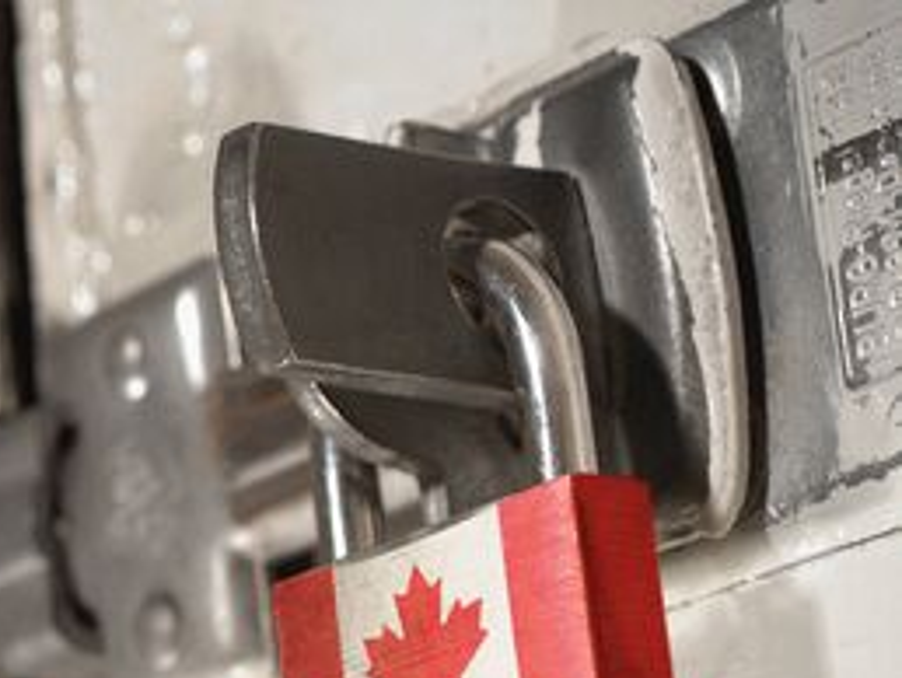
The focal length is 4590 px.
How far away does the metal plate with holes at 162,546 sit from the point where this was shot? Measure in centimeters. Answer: approx. 69.6 cm
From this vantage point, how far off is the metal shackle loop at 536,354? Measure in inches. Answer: approx. 24.1 in
